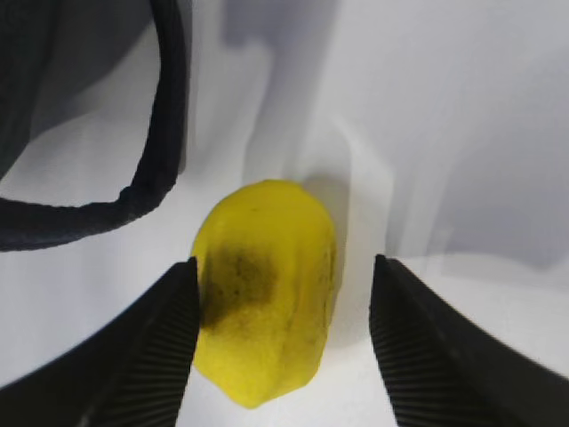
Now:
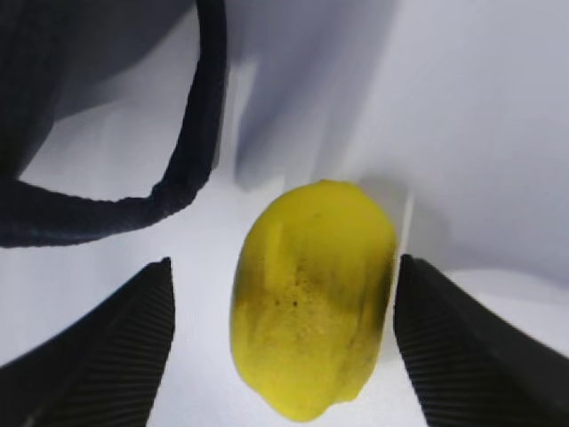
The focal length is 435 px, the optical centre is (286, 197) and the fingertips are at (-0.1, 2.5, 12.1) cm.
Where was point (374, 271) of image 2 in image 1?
[311, 259]
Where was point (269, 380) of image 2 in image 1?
[219, 368]
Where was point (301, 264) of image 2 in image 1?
[241, 255]
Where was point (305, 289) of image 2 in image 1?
[245, 278]
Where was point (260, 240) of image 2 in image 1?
[206, 236]
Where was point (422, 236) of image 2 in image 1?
[367, 227]
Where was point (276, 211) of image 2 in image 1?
[221, 209]
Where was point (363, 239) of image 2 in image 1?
[297, 231]
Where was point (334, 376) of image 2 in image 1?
[277, 359]
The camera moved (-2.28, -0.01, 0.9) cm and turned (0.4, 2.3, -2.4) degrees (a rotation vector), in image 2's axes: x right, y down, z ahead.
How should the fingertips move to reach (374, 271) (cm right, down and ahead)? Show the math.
In image 1: (311, 259)
Lens distortion: small
With the camera's turn undone = (311, 259) rotated by (-0.4, -2.3, 2.4) degrees = (291, 263)
Disparity in x = 291 - 374 = -83 px
Pixels from centre = 291 - 286 = 5 px
Depth = (focal length × move right - pixels from centre × move ahead) / disparity = (435 × (-2.28) - 5 × 0.9) / (-83) = (-991.8 - 4.5) / (-83) = -996.3 / (-83) = 12.0 cm
Right of the camera = (x - centre x) × depth / focal length = (374 - 286) × 12.0 / 435 = 2.4 cm
Down from the camera = (y - centre y) × depth / focal length = (271 - 197) × 12.0 / 435 = 2.0 cm
From the fingertips = (right, down, depth) - fingertips = (2.4, 2.0, 12.0) - (-0.1, 2.5, 12.1) = (2.5, -0.5, -0.1) cm
Between the fingers? maybe
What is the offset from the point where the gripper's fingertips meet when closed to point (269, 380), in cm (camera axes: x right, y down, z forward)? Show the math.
In image 1: (219, 368)
Lens distortion: small
With the camera's turn undone = (219, 368) rotated by (-0.4, -2.3, 2.4) degrees = (194, 369)
Disparity in x = 194 - 269 = -75 px
Pixels from centre = 194 - 286 = -92 px
Depth = (focal length × move right - pixels from centre × move ahead) / disparity = (435 × (-2.28) - (-92) × 0.9) / (-75) = (-991.8 - (-82.8)) / (-75) = -909 / (-75) = 12.1 cm
Right of the camera = (x - centre x) × depth / focal length = (269 - 286) × 12.1 / 435 = -0.5 cm
Down from the camera = (y - centre y) × depth / focal length = (380 - 197) × 12.1 / 435 = 5.1 cm
From the fingertips = (right, down, depth) - fingertips = (-0.5, 5.1, 12.1) - (-0.1, 2.5, 12.1) = (-0.4, 2.6, 0.0) cm
Between the fingers? no
